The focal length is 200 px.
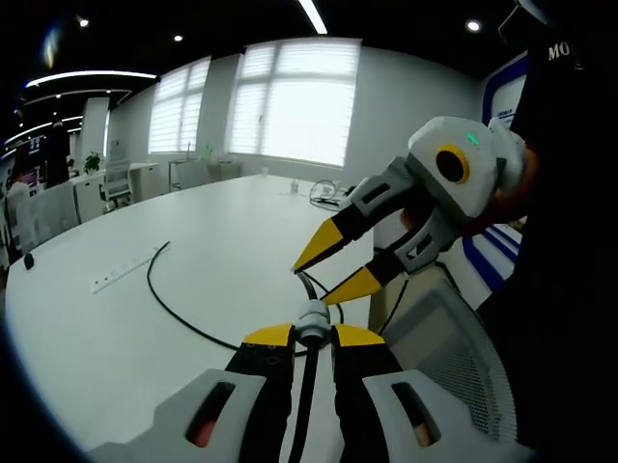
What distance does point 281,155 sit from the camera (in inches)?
100.62

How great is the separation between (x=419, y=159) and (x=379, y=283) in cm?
10.0

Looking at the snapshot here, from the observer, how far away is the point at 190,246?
21.69 inches

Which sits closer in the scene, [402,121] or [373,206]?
[373,206]

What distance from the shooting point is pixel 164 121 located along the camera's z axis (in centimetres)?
296.2

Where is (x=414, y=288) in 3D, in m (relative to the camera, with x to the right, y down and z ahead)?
(1.044, 0.557, 1.837)

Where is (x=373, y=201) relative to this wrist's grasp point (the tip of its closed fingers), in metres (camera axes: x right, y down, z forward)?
(0.047, -0.086, 0.047)

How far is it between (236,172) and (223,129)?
29.83 inches

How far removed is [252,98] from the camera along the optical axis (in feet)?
7.787

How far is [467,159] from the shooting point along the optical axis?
3.71 inches

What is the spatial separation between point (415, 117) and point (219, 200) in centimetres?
218.1

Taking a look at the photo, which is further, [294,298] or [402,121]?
[402,121]

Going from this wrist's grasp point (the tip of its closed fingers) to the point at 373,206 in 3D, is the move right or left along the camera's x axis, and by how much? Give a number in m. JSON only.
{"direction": "right", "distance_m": 0.047}

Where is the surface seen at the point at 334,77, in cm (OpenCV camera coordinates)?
(28.1, -195.1, 198.1)

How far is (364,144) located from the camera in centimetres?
213.5

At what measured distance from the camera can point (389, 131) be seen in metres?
1.987

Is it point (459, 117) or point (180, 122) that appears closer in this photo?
point (459, 117)

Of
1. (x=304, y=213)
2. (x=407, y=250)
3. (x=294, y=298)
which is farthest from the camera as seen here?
(x=304, y=213)

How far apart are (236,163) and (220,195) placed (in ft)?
5.878

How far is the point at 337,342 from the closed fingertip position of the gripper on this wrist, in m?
0.031

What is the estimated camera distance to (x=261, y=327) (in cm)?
34.1

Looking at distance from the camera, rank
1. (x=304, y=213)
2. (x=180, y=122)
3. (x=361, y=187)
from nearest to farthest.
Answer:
(x=361, y=187) → (x=304, y=213) → (x=180, y=122)

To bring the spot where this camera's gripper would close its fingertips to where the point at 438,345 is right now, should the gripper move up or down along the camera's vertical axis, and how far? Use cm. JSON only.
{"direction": "down", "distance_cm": 10.4}

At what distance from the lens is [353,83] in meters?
1.945

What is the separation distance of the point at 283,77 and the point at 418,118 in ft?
5.974

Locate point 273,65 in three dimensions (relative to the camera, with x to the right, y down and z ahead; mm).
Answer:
(-541, -2392, 2108)

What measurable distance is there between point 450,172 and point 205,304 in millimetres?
443
